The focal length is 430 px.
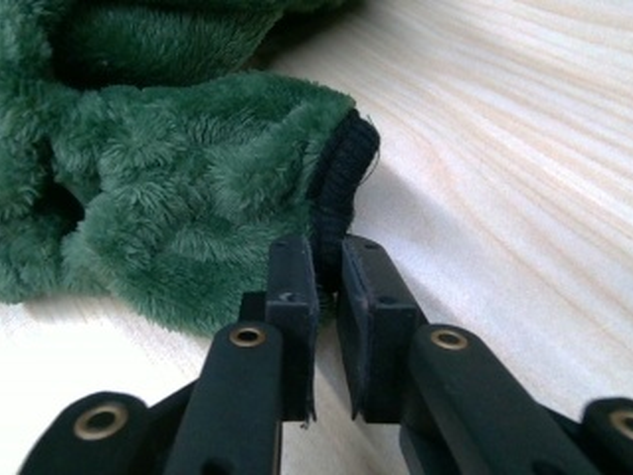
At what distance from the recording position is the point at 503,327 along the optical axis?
114 millimetres

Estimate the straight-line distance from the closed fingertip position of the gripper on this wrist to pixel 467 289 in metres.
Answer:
0.043

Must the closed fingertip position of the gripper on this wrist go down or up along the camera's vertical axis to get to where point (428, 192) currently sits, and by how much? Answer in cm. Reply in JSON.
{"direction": "up", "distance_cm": 2.0}

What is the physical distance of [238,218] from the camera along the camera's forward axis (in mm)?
97

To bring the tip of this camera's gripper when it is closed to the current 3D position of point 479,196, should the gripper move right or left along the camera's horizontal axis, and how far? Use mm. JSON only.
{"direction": "right", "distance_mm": 49}

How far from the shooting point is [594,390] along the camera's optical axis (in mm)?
106

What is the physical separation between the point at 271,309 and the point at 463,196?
0.278 feet

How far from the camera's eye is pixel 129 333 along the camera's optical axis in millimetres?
120

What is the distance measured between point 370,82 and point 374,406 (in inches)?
4.81

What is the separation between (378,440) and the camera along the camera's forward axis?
0.103 meters

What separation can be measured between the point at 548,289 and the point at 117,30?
0.142m

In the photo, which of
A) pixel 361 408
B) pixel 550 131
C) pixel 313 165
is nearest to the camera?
pixel 361 408

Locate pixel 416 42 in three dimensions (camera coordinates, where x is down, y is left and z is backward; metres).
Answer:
(-0.076, -0.038, -0.170)

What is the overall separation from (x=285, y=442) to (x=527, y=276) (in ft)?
0.252

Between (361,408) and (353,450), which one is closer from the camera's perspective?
(361,408)

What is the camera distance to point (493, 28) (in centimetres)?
17.0

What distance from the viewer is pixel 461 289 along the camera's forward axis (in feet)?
0.393

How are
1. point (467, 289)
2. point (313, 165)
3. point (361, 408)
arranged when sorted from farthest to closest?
point (467, 289) → point (313, 165) → point (361, 408)

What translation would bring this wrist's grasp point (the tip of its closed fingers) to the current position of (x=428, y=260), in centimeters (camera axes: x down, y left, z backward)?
(0.0, -3.2, -1.2)

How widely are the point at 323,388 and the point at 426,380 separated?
0.051 metres

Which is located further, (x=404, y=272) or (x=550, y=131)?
(x=550, y=131)

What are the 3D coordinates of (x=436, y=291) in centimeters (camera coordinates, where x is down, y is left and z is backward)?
(1.5, -3.2, -12.0)

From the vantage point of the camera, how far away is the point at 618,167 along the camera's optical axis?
0.135m

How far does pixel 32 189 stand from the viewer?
0.093 metres

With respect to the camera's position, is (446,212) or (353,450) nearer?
(353,450)

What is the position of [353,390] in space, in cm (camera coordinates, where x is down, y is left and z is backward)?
(2.8, -0.7, -8.0)

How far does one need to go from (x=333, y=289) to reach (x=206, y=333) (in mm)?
30
